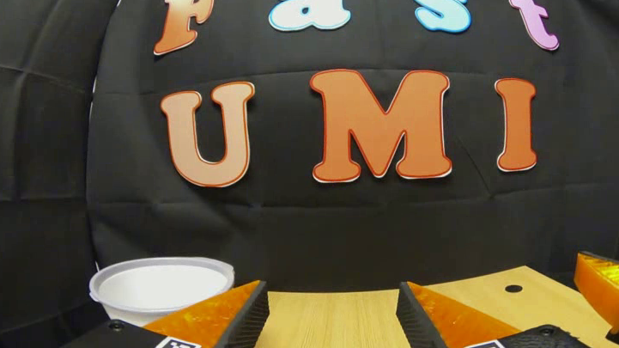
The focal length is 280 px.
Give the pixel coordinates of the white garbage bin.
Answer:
(160, 287)

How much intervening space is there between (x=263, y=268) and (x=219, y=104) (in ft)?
1.605

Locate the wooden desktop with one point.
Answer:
[324, 327]

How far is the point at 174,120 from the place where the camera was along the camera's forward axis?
65.8 centimetres

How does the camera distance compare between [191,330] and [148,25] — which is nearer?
[191,330]

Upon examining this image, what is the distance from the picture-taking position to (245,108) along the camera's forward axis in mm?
641

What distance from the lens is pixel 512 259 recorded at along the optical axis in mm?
626

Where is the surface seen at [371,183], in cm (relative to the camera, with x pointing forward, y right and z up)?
(63.6, 14.6, -2.6)

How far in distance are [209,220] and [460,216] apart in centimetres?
65.2

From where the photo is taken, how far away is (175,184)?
26.66 inches

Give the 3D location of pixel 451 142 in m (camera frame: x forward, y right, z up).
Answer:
(0.611, 0.350, 0.087)

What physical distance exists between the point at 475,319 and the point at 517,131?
2.441 ft

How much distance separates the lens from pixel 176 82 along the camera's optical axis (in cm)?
65.5

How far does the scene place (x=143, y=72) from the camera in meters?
0.663

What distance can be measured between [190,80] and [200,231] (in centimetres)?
45.7

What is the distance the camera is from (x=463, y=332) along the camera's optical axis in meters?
0.075

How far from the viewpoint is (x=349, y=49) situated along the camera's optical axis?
616mm
